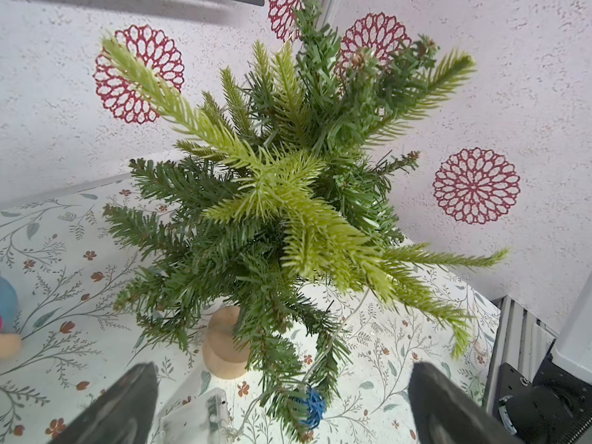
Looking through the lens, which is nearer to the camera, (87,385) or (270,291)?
(270,291)

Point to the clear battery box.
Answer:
[195,424]

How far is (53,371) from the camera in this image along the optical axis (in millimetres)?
327

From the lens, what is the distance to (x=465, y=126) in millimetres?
655

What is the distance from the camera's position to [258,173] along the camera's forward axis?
0.460ft

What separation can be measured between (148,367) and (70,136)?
550 millimetres

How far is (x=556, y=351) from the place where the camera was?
39.3cm

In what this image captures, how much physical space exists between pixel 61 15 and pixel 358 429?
660 millimetres

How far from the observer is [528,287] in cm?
69.0

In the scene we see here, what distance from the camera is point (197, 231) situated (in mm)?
240

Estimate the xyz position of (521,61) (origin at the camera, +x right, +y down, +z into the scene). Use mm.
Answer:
(434, -290, 557)

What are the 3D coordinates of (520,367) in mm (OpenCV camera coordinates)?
(423, 257, 561)

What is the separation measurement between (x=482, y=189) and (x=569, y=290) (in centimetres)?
26.7

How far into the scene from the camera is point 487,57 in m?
0.587

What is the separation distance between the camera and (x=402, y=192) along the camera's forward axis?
2.643 ft

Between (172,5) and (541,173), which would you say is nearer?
(172,5)

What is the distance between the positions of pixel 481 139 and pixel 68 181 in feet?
2.776

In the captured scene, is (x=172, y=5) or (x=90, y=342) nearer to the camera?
(x=90, y=342)
